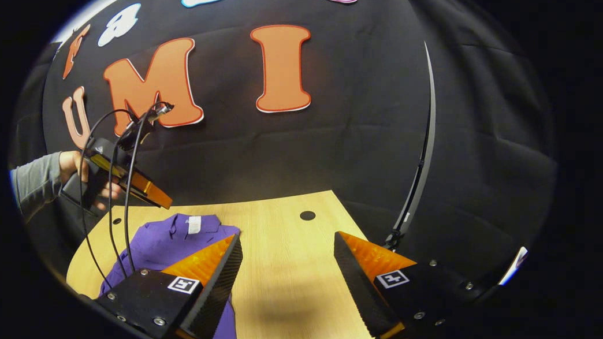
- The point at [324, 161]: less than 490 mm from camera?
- No.
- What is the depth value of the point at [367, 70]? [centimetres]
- Roughly 50.0 cm.
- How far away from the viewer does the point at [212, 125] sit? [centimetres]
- It's 48.7 cm away.
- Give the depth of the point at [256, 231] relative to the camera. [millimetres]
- Looks like 559 mm.
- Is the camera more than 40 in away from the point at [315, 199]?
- No.
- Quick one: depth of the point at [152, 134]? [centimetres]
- 43.3 cm or so.
